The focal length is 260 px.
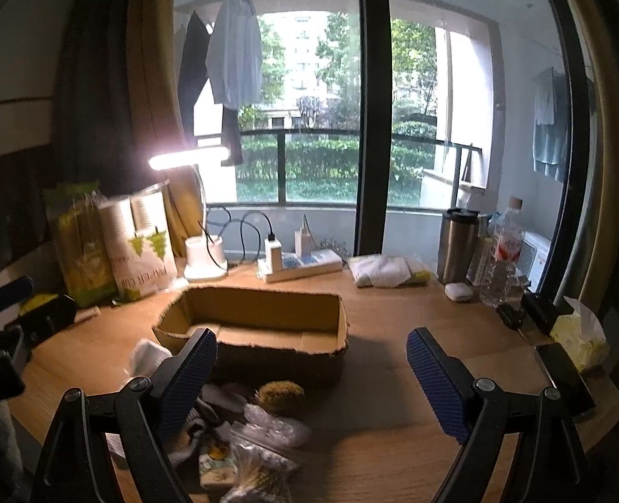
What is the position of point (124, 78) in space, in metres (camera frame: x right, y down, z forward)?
(-0.434, -0.407, 0.403)

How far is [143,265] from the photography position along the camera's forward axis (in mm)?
460

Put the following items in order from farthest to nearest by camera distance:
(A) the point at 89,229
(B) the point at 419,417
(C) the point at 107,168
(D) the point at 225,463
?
(C) the point at 107,168 > (A) the point at 89,229 > (B) the point at 419,417 > (D) the point at 225,463

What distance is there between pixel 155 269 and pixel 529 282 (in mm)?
873

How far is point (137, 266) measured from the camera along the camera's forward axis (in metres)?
0.45

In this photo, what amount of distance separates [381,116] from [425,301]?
453 millimetres

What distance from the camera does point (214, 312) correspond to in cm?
43.0

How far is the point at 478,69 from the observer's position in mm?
1392

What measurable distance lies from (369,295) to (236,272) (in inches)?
12.20

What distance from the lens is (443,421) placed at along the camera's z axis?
0.07m

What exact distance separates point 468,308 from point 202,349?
51.8cm

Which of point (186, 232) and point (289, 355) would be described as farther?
point (186, 232)

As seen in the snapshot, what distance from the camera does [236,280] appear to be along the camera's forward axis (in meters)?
0.58

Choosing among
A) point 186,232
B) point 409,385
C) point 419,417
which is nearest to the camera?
point 419,417

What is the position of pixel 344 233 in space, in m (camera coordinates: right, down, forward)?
(0.118, -0.061, 0.892)

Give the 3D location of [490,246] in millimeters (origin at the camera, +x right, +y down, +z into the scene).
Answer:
(390, -12, 475)

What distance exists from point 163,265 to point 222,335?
22.2 centimetres

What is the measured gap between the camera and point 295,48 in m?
0.62

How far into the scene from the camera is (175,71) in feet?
1.52

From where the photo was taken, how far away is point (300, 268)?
588mm

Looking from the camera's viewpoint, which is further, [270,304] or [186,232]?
[186,232]

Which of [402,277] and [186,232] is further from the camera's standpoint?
[186,232]

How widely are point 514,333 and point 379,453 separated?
345mm
